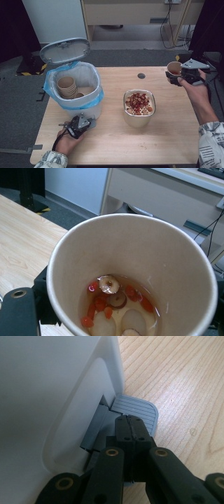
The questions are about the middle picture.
Prompt: Which of pixel 24,243 and the upright paper cup at pixel 132,273 is the camera farther from?
Response: pixel 24,243

Prompt: Which of pixel 157,259 and pixel 7,219 is the camera farther from?
Response: pixel 7,219

Prompt: Which of pixel 182,190 and pixel 96,198 is the camera farther from?
Response: pixel 96,198

Prompt: Which of pixel 114,249 and pixel 49,202 is the camera farther from?
Response: pixel 49,202

Prompt: Report the point-to-point distance between pixel 157,259 and the upright paper cup at pixel 132,273.
Response: ~3.5 cm

Prompt: In the actual world, pixel 24,243 is how far from pixel 7,219?
Response: ~13.4 cm

